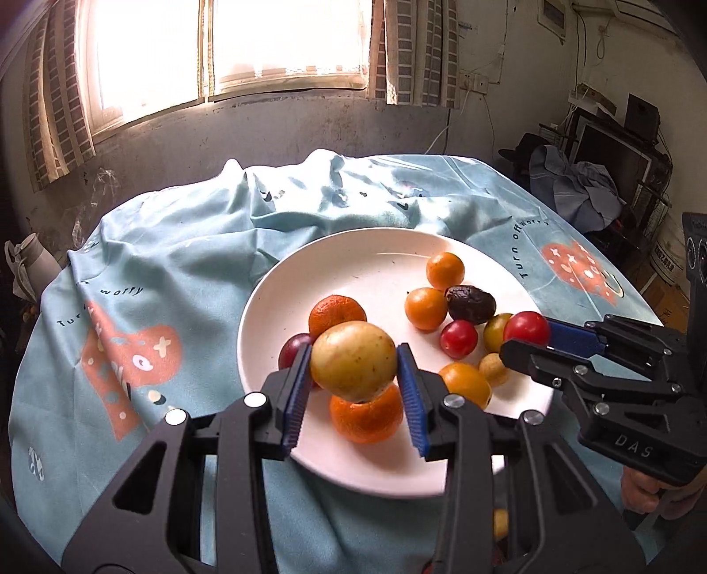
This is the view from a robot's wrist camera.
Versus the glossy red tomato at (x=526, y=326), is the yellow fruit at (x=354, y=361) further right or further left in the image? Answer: left
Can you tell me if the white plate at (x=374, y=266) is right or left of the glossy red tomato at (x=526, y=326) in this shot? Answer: left
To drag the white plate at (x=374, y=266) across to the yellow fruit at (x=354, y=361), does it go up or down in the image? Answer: down
